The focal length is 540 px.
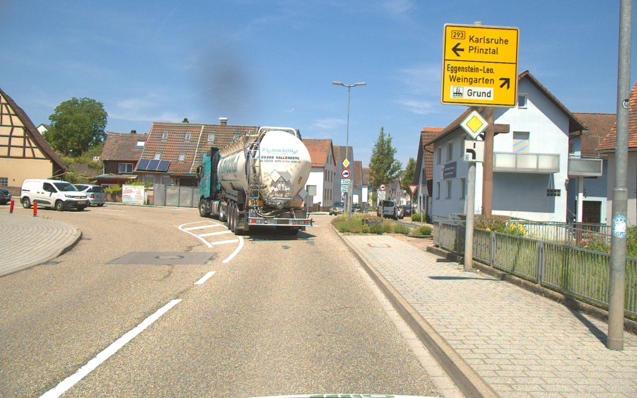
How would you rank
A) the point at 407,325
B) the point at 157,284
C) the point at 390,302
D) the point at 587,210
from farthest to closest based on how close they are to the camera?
the point at 587,210 → the point at 157,284 → the point at 390,302 → the point at 407,325

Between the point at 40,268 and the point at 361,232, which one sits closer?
the point at 40,268

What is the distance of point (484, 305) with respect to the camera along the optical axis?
7.24 m

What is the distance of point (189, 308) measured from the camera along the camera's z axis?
737 centimetres

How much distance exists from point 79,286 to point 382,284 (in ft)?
17.0

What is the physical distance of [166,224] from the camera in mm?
26284

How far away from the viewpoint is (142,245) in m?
16.5

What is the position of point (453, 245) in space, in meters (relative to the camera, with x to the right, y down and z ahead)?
(3.07, 1.12, 12.67)

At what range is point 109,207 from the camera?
3876 centimetres

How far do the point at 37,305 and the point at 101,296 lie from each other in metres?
0.91

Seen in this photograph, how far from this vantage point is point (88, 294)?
8.37 meters

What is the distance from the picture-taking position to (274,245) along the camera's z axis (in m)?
17.2

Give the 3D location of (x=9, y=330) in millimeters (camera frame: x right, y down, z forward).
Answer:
(-3613, 1480, 6164)

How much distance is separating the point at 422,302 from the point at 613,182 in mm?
17795

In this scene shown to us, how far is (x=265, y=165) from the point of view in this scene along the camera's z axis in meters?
18.4

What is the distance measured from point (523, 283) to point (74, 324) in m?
6.58

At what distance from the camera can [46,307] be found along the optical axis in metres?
7.49

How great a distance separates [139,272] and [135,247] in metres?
5.56

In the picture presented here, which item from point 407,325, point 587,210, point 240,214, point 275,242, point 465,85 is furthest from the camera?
point 587,210

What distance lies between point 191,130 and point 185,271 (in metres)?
47.8

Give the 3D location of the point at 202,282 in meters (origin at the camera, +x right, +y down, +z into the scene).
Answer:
(-2.19, 1.50, 9.70)

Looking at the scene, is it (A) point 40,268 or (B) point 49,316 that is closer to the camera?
(B) point 49,316

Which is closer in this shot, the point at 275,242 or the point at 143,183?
the point at 275,242
